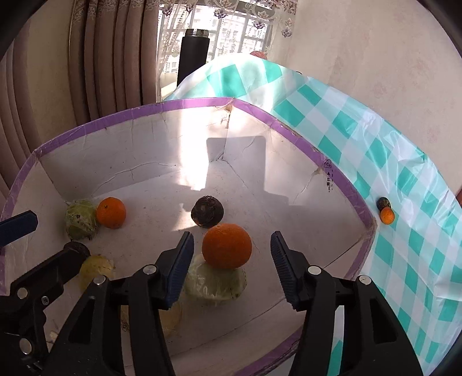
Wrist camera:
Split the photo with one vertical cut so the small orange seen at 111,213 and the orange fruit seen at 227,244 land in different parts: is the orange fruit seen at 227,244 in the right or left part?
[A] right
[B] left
A
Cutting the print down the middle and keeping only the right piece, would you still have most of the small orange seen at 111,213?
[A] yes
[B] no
B
